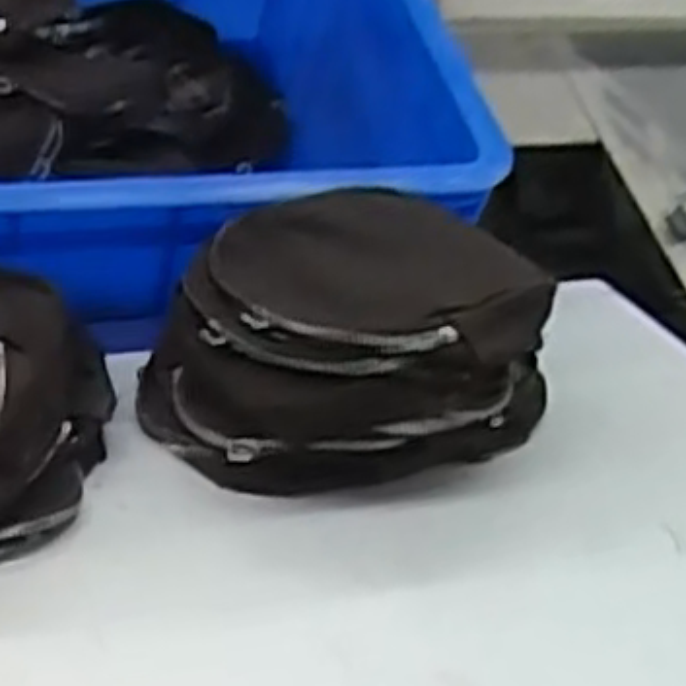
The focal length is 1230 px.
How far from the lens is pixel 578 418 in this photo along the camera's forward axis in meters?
0.579

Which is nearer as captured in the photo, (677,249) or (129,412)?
(129,412)

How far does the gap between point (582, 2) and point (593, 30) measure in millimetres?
61

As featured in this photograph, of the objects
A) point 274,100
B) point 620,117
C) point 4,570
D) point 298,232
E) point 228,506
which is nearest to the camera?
point 4,570

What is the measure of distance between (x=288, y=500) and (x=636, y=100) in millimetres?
632

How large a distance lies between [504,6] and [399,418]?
72.5 centimetres

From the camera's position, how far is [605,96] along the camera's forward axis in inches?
39.63

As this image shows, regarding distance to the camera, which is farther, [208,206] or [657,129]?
[657,129]

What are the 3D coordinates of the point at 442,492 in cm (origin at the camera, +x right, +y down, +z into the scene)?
(4.0, 6.2, 51.1)

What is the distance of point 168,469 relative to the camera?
0.505 metres

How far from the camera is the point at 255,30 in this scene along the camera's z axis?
954 mm

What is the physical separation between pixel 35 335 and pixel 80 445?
0.160ft

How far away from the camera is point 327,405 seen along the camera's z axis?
1.583ft

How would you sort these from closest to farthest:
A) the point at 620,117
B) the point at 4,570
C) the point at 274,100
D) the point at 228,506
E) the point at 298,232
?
the point at 4,570
the point at 228,506
the point at 298,232
the point at 274,100
the point at 620,117

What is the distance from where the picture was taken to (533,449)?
1.799 feet

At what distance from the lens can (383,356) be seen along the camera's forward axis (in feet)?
1.587

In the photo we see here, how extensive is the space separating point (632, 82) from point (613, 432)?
0.544m

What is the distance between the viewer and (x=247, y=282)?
51.6 cm

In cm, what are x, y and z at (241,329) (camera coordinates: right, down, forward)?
(-4.2, -0.6, 50.4)

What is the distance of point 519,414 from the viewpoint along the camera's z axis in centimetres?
55.5

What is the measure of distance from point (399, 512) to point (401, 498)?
0.018m

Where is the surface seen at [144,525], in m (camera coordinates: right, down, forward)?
(-0.076, 0.070, 0.469)

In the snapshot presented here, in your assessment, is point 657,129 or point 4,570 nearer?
point 4,570
